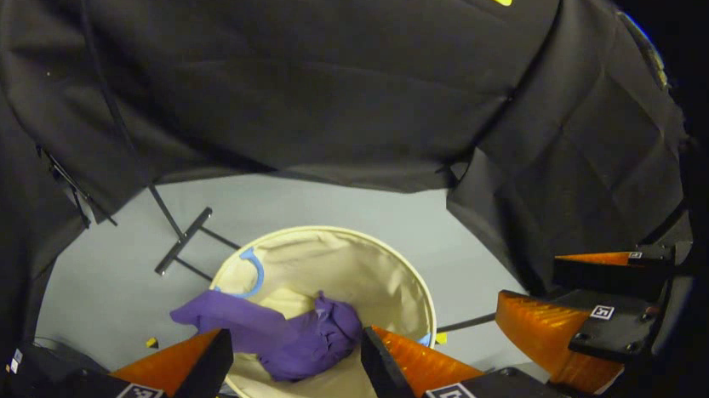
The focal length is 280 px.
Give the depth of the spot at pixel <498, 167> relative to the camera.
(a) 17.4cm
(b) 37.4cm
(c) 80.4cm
(c)
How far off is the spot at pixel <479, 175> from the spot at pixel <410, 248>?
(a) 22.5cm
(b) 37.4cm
(b)
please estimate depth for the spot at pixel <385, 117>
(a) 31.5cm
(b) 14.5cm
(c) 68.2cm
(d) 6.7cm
(c)
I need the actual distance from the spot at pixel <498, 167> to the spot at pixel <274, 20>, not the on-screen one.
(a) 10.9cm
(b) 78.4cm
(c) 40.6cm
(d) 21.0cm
(b)
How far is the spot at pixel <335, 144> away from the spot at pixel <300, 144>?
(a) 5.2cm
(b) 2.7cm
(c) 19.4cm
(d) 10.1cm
(d)
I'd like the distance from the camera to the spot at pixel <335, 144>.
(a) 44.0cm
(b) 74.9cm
(b)
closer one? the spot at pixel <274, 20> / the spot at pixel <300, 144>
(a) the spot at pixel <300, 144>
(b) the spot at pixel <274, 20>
(b)
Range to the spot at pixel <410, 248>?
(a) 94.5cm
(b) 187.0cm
(a)
